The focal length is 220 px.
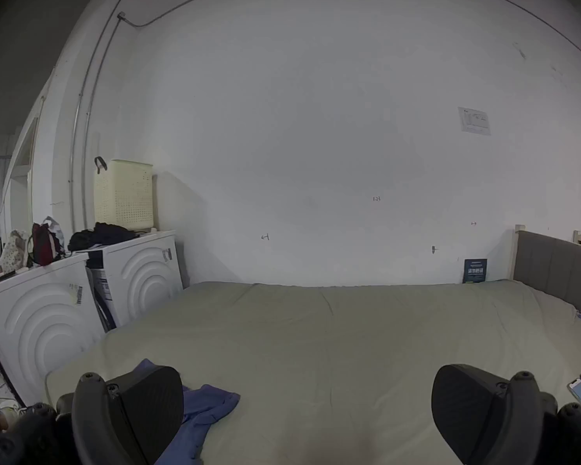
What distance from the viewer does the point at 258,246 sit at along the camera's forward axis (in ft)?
4.396

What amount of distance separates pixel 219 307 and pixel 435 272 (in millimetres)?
1189

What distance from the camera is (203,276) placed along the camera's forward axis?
1.466 m

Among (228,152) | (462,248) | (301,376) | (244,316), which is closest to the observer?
(301,376)

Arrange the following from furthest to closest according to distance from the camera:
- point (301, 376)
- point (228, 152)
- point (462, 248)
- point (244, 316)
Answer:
point (228, 152) > point (462, 248) > point (244, 316) > point (301, 376)

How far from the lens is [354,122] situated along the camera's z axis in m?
1.128

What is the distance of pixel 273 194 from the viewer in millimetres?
1286

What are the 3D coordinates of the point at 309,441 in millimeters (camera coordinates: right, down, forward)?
(27, 393, 291)

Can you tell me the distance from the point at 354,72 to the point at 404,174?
694 mm

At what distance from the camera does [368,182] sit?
114.6 centimetres

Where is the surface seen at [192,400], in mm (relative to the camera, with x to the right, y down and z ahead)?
(-232, 365, 370)

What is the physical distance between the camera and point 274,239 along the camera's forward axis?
1309mm

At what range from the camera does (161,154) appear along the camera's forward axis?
146.2 cm

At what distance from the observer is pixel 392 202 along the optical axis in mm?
1124

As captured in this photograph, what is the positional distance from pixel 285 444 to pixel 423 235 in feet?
3.865

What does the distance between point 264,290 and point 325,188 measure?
64.7 centimetres

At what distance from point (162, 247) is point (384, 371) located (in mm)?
1307

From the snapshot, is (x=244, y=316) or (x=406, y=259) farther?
(x=406, y=259)

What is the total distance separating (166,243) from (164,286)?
26.1cm

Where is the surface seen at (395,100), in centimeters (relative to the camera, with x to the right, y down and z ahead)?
(57.5, -78.2, 104.7)

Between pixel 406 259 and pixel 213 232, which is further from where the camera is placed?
pixel 213 232

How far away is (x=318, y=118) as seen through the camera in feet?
3.859

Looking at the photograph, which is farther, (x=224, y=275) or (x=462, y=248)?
(x=224, y=275)
